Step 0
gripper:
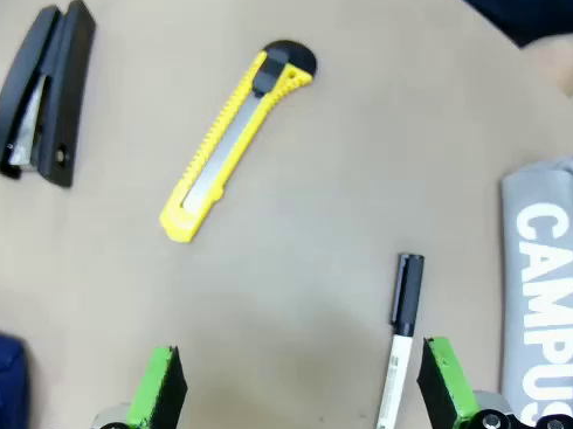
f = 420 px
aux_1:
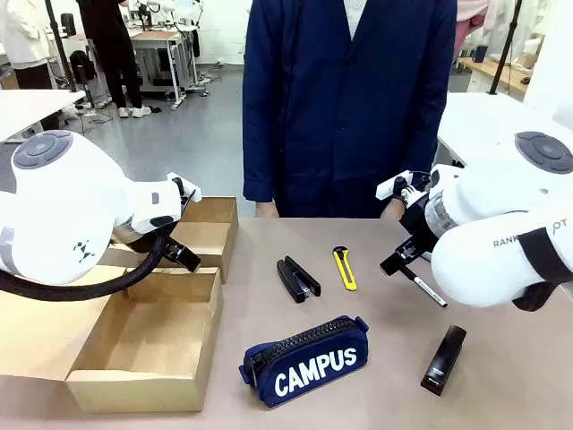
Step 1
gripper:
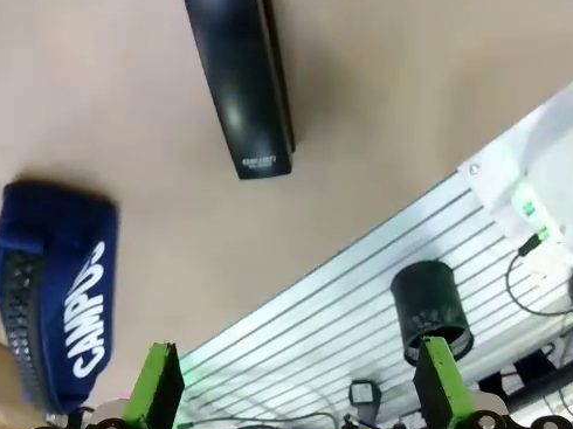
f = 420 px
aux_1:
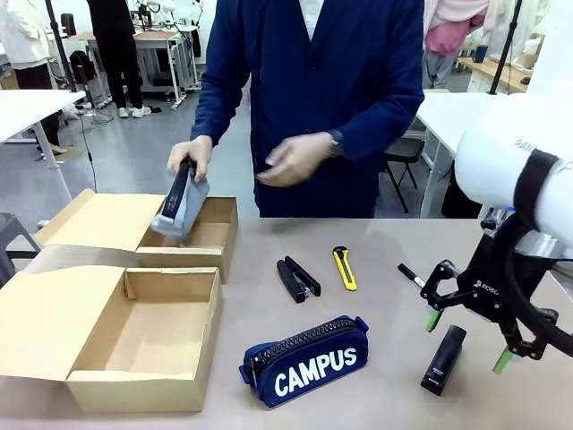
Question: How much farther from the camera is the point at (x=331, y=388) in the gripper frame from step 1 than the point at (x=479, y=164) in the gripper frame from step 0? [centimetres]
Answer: 37.7 cm

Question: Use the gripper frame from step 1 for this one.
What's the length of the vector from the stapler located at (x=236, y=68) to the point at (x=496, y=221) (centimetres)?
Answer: Approx. 37.4 cm

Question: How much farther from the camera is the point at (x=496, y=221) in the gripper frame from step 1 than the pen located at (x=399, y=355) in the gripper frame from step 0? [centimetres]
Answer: 18.8 cm

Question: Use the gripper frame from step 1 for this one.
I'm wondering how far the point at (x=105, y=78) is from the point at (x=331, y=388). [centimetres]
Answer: Approx. 59.7 cm

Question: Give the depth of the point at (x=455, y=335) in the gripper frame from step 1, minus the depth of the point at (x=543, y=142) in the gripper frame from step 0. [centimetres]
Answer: 15.1 cm

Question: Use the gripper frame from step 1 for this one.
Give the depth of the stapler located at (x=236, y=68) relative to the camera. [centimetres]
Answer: Approx. 16.9 cm

